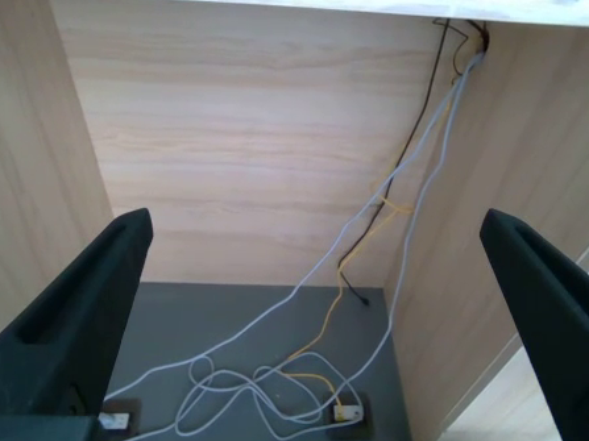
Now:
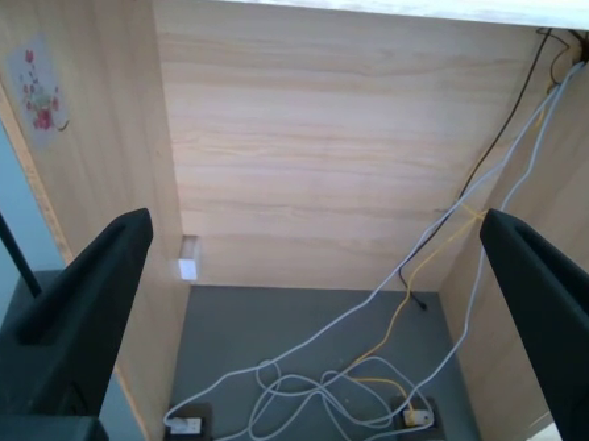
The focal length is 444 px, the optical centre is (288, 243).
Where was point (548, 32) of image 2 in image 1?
[447, 23]
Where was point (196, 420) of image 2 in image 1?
[124, 415]
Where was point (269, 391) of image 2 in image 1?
[199, 386]
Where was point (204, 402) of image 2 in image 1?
[133, 397]
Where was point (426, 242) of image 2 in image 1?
[361, 238]
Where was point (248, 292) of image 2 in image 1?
[189, 288]
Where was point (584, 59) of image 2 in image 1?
[484, 50]
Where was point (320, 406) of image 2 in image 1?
[250, 401]
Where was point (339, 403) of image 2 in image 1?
[268, 398]
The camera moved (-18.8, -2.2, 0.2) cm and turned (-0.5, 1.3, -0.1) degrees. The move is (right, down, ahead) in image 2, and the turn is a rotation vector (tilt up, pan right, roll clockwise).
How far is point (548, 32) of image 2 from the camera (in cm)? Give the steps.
Same point in image 1: (447, 23)
Lens distortion: small
Without the rotation = (447, 23) rotated by (0.5, -1.3, 0.1) degrees = (437, 20)
Shift in x = 437 - 548 = -111 px
Pixels from centre = 437 - 288 = 149 px
Depth = (focal length · move right - pixels from centre · move ahead) / shift = (444 · (-18.8) - 149 · 0.2) / (-111) = (-8347.2 - 29.8) / (-111) = -8377 / (-111) = 75.5 cm
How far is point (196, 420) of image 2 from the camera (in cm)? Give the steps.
Same point in image 1: (124, 415)
Lens distortion: small
Without the rotation = (124, 415) rotated by (0.5, -1.3, 0.1) degrees = (113, 412)
Shift in x = 113 - 196 = -83 px
Pixels from centre = 113 - 288 = -175 px
Depth = (focal length · move right - pixels from centre · move ahead) / shift = (444 · (-18.8) - (-175) · 0.2) / (-83) = (-8347.2 - (-35)) / (-83) = -8312.2 / (-83) = 100.1 cm
